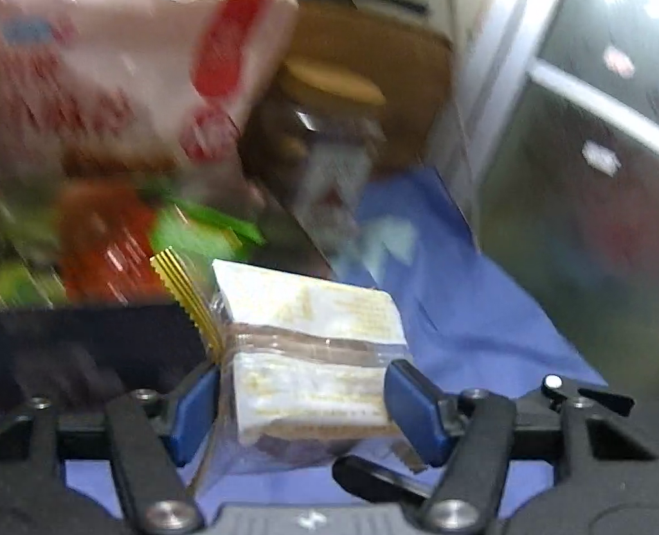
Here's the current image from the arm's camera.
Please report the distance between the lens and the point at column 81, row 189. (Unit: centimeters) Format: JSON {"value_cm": 30.1}
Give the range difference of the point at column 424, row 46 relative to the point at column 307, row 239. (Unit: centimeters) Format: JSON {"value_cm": 19.4}
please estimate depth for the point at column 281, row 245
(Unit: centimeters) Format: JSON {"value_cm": 30.4}
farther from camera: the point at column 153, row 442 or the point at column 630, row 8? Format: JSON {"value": "point at column 630, row 8"}
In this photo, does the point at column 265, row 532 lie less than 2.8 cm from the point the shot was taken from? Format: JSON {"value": false}
